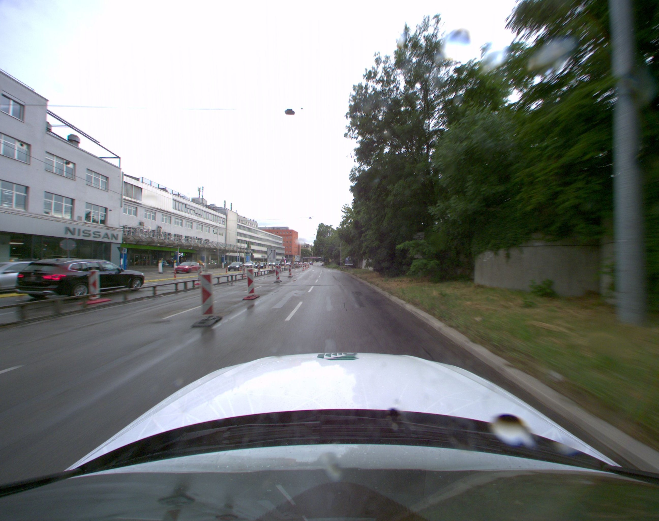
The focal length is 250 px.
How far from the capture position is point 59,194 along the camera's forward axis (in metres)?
25.1

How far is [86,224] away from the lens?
92.2 ft

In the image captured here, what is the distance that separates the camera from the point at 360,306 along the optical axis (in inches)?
333

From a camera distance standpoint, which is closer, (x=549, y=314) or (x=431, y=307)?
(x=549, y=314)

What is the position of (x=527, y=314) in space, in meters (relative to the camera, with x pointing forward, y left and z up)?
(4.96, -3.88, -1.11)

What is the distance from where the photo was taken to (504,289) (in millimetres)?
7707

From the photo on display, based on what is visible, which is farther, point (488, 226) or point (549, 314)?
point (488, 226)

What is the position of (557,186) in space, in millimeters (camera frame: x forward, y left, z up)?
(5980, -5415, 1737)

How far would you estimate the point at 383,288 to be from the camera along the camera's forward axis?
41.6 feet

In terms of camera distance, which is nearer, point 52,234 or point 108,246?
point 52,234

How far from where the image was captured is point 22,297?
878cm

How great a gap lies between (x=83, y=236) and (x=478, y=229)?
38.3 metres

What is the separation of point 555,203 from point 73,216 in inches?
1561

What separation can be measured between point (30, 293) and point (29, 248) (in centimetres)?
2225

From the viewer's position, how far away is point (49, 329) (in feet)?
19.1

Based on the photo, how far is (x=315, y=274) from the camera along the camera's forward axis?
28.4 metres

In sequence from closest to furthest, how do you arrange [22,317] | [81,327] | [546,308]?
[546,308], [81,327], [22,317]

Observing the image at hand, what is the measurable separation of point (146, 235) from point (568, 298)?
61.2 m

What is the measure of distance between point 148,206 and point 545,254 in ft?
209

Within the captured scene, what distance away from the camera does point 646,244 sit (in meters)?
4.66

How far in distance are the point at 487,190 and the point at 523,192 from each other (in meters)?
1.31

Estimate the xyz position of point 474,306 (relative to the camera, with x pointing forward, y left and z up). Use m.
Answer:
(6.30, -3.59, -1.20)

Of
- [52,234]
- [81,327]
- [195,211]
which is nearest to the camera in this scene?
[81,327]
